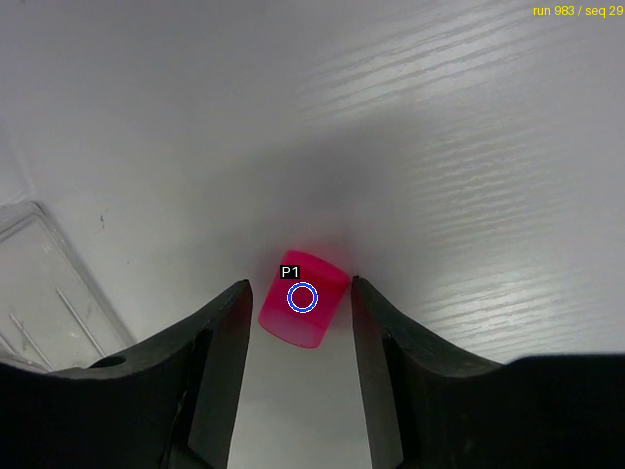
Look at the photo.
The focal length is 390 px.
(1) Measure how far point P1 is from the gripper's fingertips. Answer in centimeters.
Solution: 0.4 centimeters from the fingertips.
